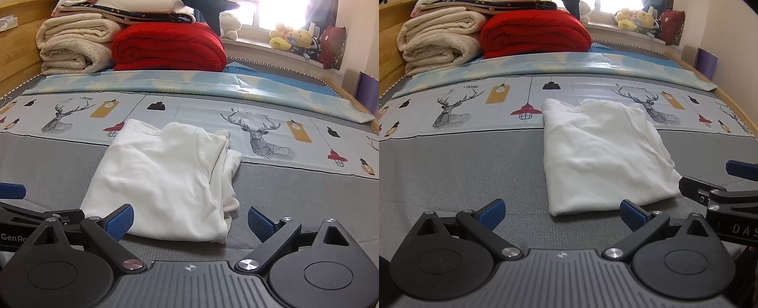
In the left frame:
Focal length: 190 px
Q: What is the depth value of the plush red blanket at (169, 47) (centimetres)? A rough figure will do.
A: ~83 cm
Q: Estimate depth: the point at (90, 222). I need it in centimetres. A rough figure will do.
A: ~8 cm
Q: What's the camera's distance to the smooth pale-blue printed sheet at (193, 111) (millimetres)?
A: ~594 mm
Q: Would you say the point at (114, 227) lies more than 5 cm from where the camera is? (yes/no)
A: Yes
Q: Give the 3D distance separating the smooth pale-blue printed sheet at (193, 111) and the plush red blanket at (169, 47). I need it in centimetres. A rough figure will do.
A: ~45 cm
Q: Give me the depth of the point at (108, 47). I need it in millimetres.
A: ~889 mm
